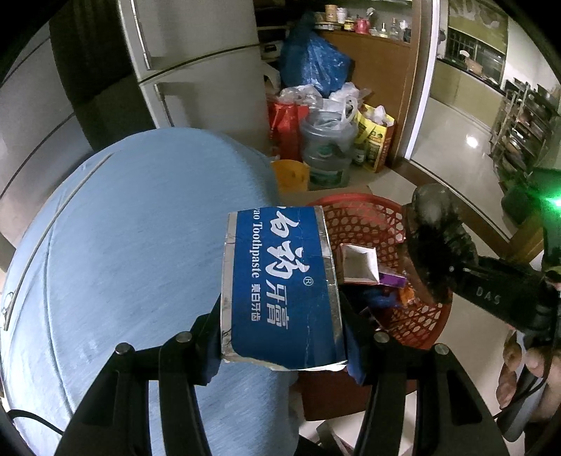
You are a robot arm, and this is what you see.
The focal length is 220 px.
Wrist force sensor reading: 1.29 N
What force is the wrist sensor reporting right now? 1.29 N
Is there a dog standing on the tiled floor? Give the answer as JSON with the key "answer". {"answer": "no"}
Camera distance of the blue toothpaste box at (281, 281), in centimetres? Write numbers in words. Ten centimetres.
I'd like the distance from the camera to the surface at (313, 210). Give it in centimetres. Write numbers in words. Twelve centimetres.
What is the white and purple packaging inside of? The white and purple packaging is inside the red basket.
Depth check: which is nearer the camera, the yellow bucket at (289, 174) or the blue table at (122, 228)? The blue table.
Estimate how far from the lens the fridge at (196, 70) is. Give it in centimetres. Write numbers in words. Fifty-five centimetres.
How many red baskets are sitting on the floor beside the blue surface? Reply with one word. One
